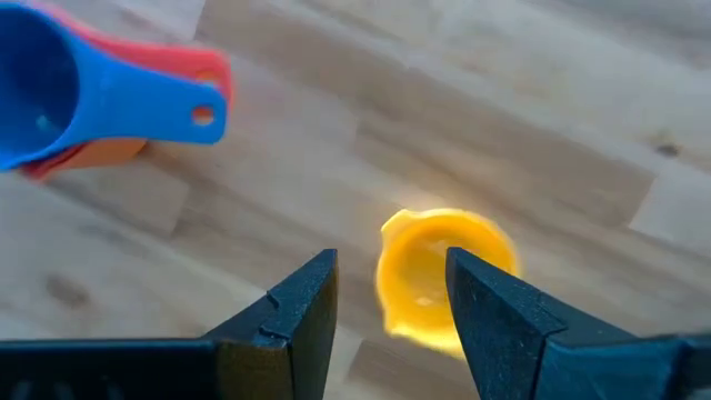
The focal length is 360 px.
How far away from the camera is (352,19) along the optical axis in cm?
21.4

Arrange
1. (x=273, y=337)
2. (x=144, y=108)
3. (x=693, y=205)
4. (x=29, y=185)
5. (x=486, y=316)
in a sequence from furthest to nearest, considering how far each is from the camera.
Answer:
1. (x=29, y=185)
2. (x=693, y=205)
3. (x=144, y=108)
4. (x=486, y=316)
5. (x=273, y=337)

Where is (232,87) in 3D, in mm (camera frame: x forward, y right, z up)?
(226, -81, 72)

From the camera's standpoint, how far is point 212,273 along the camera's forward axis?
0.786 ft

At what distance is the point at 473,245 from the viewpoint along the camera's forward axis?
0.666 ft

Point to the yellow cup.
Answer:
(440, 277)

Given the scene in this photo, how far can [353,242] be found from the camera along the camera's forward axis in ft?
0.75

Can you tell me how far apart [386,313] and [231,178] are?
0.13 metres

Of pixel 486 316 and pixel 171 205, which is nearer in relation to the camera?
pixel 486 316

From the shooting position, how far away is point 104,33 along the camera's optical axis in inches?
9.08

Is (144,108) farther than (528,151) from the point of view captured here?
No

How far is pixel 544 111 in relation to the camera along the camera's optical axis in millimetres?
208

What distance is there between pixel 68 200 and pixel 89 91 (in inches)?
4.63

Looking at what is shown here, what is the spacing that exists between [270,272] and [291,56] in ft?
0.45

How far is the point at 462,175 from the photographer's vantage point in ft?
0.71

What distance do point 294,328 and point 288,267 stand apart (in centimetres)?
17.9

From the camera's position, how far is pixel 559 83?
0.20 m

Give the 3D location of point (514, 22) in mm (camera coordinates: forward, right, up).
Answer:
(205, 88, 102)
